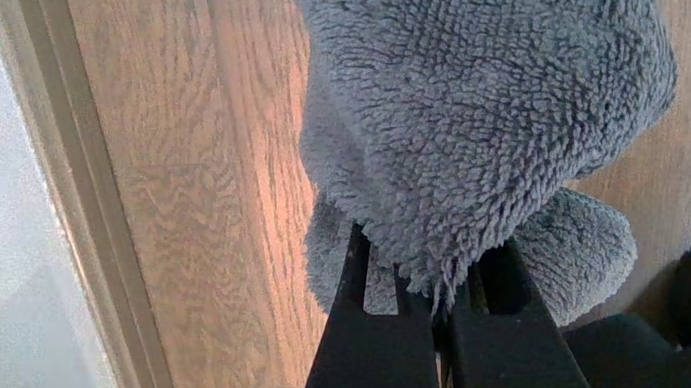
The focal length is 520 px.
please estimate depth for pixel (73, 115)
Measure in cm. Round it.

I'd estimate 47 centimeters.

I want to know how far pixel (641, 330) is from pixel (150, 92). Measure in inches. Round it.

Approximately 20 inches.

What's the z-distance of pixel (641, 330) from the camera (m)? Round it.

Pixel (641, 330) sits about 0.47 meters away.

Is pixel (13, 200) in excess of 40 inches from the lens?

No

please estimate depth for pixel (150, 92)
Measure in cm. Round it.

About 49 centimeters from the camera.

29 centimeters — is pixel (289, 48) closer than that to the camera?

No

